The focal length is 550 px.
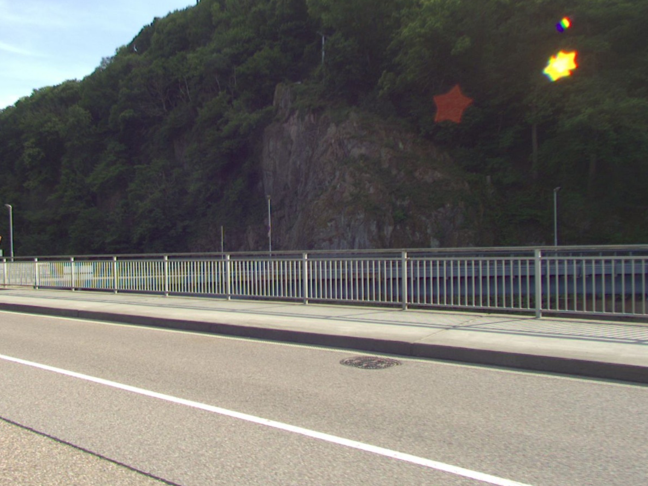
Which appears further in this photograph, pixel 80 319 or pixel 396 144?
pixel 396 144

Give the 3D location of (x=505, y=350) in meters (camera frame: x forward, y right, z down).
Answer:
(7.33, 2.25, 1.32)

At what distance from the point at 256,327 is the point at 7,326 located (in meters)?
5.92

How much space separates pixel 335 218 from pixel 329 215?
0.91m

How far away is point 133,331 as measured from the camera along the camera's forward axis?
33.6 ft

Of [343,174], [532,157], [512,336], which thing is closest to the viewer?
[512,336]

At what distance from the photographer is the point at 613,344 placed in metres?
7.59

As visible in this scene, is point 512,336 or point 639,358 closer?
point 639,358

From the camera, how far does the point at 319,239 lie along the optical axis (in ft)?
223

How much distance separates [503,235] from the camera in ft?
218

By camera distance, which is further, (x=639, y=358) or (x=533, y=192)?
(x=533, y=192)

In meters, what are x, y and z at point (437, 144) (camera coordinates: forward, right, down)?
(73.94, 14.29, -12.36)

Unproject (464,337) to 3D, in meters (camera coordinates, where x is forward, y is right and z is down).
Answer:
(8.15, 1.95, 1.30)

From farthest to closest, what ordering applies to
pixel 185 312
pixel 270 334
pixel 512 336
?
1. pixel 185 312
2. pixel 270 334
3. pixel 512 336

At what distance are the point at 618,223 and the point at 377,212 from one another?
25.0 metres

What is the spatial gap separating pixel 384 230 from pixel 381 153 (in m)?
11.0

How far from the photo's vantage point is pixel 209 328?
10.0 meters

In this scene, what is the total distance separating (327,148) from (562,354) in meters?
74.3

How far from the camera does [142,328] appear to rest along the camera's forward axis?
1055 cm

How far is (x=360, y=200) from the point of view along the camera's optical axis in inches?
2658

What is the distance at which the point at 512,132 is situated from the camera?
6775 cm

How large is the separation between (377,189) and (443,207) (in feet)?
25.4

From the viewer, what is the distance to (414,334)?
8486 mm
